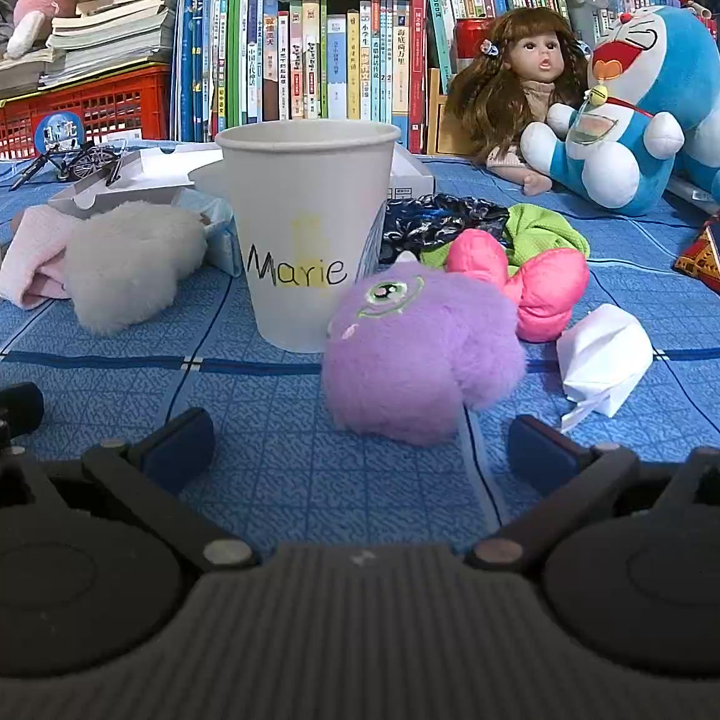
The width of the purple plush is 7.1 centimeters.
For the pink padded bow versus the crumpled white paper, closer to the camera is the crumpled white paper.
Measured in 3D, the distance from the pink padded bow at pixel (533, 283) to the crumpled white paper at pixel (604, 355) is 4.8 centimeters.
